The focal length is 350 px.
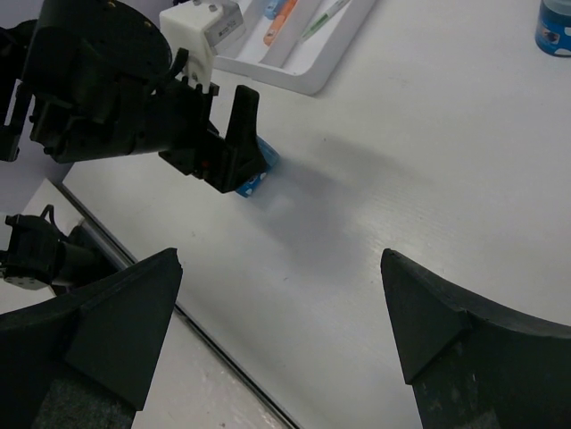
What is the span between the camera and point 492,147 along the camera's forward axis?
13.64 inches

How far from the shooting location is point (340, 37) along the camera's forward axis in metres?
0.455

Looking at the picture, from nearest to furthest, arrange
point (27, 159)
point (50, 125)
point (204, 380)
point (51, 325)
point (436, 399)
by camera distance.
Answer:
point (51, 325), point (436, 399), point (50, 125), point (204, 380), point (27, 159)

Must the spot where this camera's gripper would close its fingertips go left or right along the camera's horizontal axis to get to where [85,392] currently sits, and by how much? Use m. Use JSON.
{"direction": "left", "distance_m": 0.044}

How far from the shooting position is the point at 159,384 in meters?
0.429

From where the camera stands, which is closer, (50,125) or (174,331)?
(50,125)

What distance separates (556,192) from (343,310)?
8.85 inches

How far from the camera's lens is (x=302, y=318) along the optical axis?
37.8 centimetres

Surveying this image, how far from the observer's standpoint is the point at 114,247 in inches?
21.90

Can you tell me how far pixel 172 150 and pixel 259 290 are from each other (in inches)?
7.48

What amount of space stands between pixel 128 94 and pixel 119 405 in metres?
0.180

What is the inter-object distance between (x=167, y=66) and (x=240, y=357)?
0.311 m

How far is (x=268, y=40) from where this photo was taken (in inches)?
20.97

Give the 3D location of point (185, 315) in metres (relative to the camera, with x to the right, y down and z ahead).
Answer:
(-0.142, 0.135, 0.458)

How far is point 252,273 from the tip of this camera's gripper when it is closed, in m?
0.285

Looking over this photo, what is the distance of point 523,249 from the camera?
1.005ft

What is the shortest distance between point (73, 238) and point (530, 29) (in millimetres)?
716

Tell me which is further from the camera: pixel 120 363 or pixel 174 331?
pixel 174 331

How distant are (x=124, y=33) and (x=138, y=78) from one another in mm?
27

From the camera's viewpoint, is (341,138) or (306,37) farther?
(306,37)

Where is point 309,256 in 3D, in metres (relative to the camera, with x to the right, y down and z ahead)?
(0.018, 0.050, 0.399)

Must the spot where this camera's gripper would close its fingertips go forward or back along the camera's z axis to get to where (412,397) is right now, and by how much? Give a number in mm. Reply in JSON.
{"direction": "back", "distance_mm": 39}

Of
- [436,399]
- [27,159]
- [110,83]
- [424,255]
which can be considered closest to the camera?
[436,399]

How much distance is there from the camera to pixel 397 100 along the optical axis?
16.26 inches

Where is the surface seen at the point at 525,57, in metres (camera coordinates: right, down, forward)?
(0.242, -0.161, 0.361)

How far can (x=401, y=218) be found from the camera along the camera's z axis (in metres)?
0.365

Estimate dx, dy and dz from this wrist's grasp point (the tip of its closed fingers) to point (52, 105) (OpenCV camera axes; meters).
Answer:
(-0.147, -0.087, 0.070)
